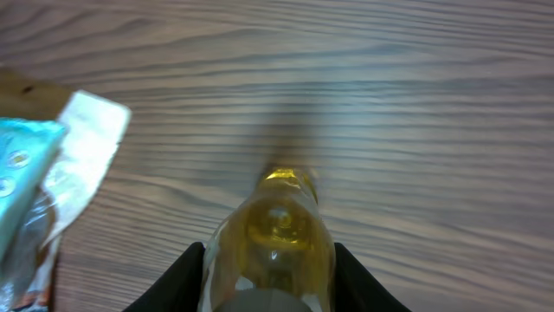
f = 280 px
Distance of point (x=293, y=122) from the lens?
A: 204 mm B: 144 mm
A

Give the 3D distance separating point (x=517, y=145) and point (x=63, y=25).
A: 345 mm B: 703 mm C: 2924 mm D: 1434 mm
A

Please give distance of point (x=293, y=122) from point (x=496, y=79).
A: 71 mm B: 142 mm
B

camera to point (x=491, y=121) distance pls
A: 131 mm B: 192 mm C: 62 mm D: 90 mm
B

